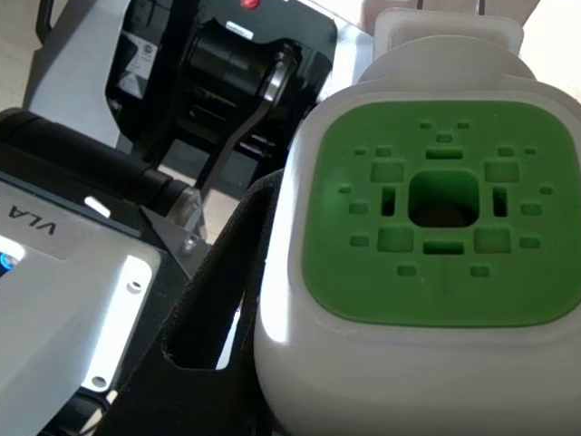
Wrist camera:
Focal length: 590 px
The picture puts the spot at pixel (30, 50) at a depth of 48.0in.
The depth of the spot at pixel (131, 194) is 19.6in.
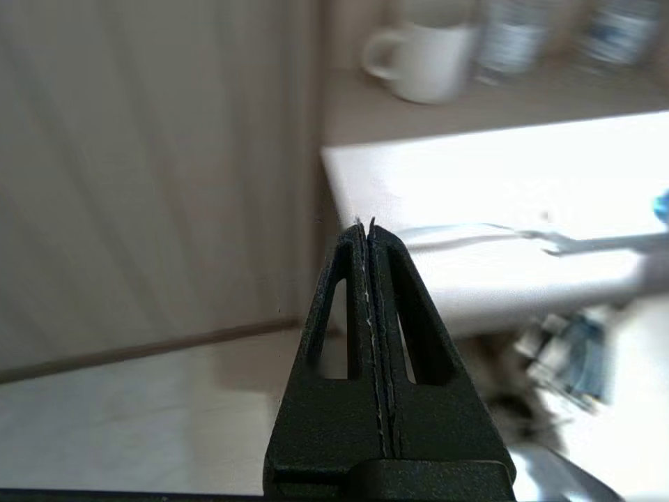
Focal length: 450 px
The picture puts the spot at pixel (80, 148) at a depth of 23.6in.
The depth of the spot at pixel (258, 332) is 43.5in.
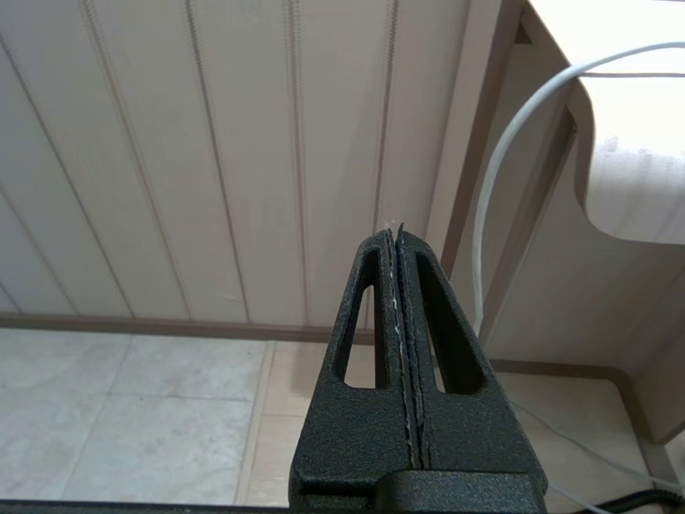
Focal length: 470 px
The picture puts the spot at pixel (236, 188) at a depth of 27.7in.
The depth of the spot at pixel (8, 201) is 28.8in.
